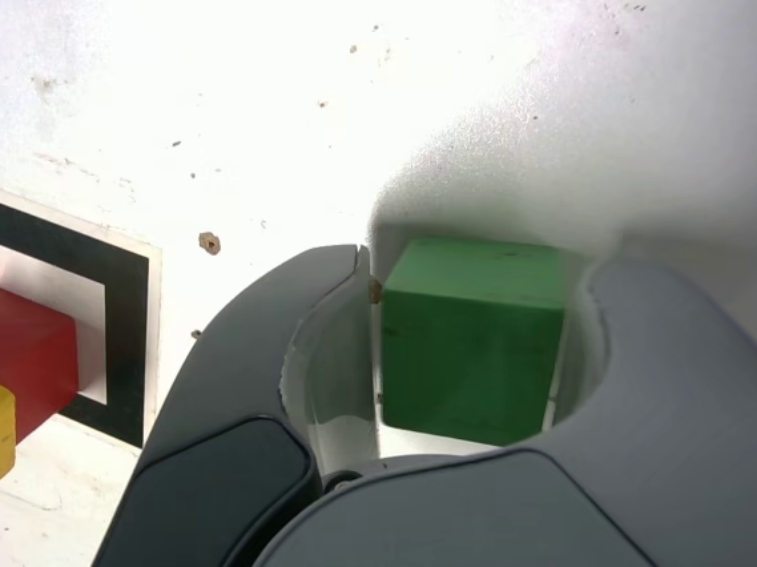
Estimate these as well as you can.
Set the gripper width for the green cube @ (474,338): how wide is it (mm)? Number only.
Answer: 38
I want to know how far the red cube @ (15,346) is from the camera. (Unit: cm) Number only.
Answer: 18.6
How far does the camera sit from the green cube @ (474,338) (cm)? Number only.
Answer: 11.4
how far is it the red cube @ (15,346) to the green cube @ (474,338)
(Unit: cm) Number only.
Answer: 16.6
